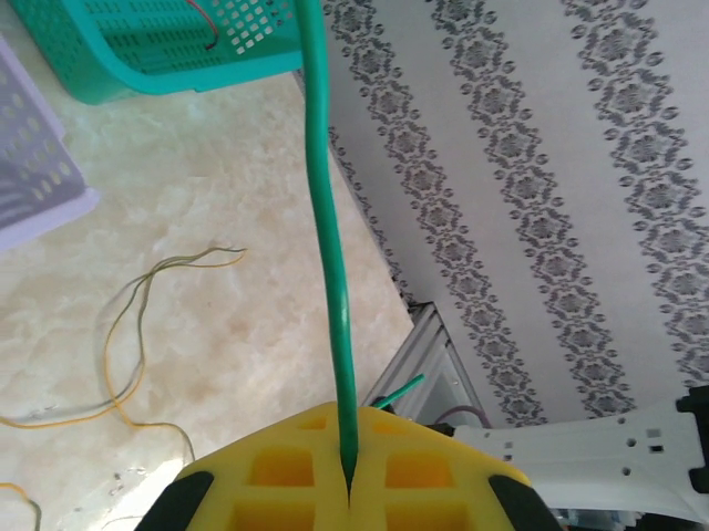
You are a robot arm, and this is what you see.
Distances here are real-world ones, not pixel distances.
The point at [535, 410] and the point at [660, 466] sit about 0.495 metres from each other.
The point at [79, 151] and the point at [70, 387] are 0.182 metres apart.
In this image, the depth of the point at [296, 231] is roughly 0.512 metres.
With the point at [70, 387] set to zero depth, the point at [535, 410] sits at 0.421 metres.
